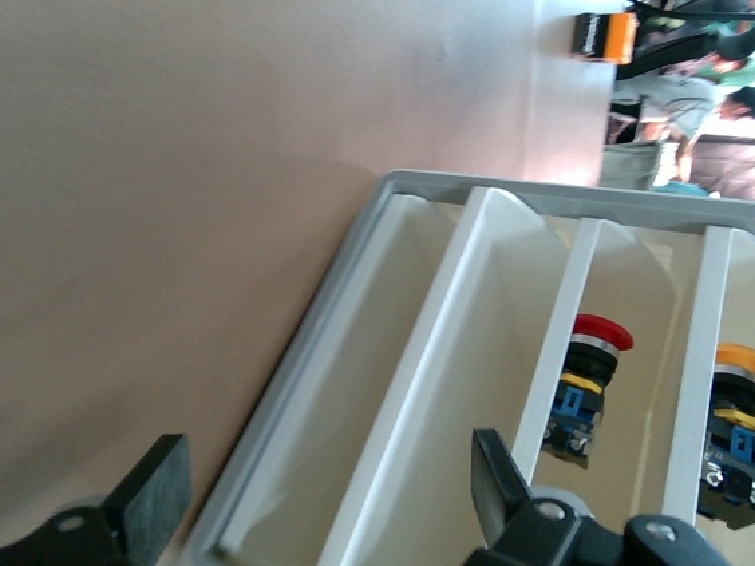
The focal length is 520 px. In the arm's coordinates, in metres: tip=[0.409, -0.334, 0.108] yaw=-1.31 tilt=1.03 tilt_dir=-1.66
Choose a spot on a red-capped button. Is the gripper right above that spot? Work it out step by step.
Red-capped button: at (589, 324)
Going straight down, the gripper lands at: (117, 345)
Offset right in the image ≈ 0.178 m
Offset up in the image ≈ -0.031 m, ignoring height (the point only appears above the landing spot because of the viewpoint)
Image right, in the arm's axes = (cos(yaw), sin(yaw)) = (cos(-1.31), sin(-1.31)) = (0.258, -0.966)
Image up, in the arm's axes = (-sin(yaw), cos(yaw)) = (0.966, 0.258)
Move = offset right × image right + offset up × image up = 0.178 × (0.258, -0.966) + (-0.031) × (0.966, 0.258) = (0.016, -0.180) m
Target = tip + move = (0.409, -0.334) + (0.016, -0.180) = (0.425, -0.514) m
Length of the move = √(0.016² + (-0.180)²) = 0.181 m
Lined up (within 0.02 m)? 0.181 ≥ 0.02, so no
